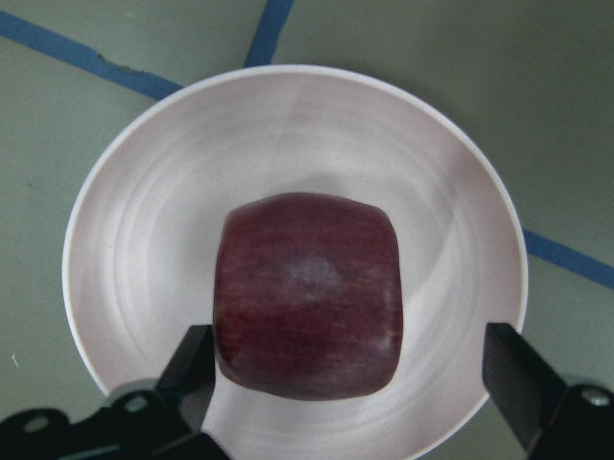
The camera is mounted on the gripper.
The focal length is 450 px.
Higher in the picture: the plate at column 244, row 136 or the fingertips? The plate at column 244, row 136.
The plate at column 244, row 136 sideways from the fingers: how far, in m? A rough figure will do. 0.04 metres left.
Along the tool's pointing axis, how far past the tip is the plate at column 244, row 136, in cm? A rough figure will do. Roughly 4 centimetres.
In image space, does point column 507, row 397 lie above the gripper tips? No.
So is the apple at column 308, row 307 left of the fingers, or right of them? Left.
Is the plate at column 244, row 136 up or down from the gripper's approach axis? Up.
